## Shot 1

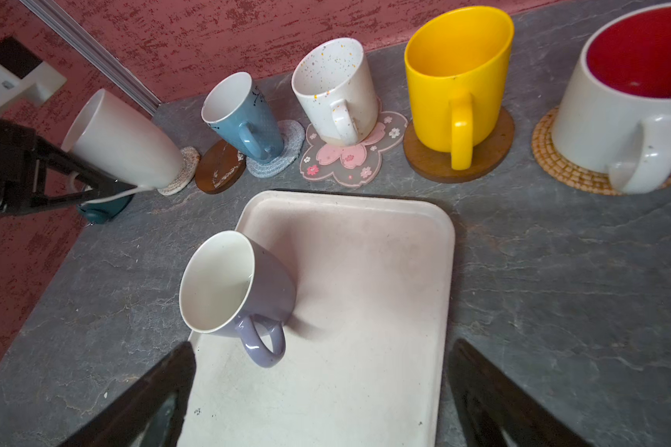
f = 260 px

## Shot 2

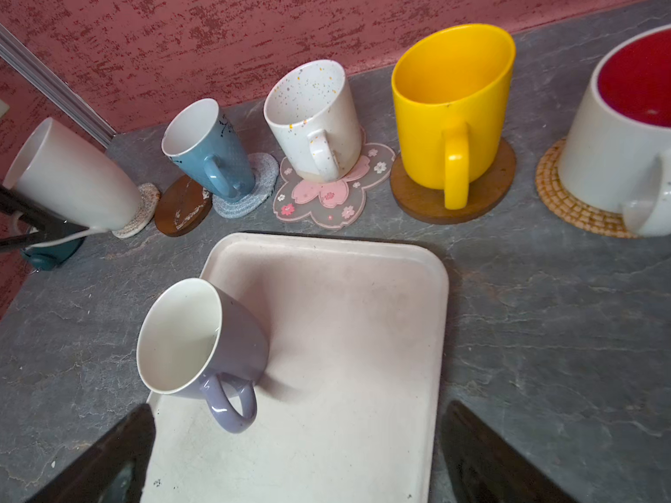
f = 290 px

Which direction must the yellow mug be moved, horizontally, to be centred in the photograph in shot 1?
Left.
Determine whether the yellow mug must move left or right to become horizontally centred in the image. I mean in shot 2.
Left.
